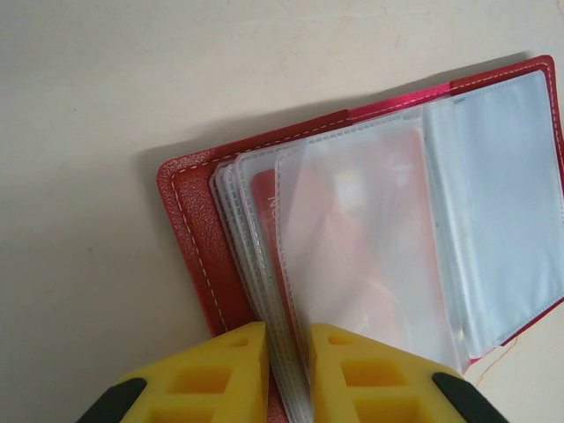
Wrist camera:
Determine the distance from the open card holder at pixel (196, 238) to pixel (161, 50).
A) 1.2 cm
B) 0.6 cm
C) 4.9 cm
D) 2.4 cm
C

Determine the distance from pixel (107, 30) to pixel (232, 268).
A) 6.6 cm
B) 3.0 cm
A

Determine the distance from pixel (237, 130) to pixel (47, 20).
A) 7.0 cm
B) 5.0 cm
B

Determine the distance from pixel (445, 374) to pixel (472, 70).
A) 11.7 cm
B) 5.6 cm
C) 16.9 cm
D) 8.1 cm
A

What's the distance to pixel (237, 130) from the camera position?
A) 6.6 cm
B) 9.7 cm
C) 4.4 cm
B

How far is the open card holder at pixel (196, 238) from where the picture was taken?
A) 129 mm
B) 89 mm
B

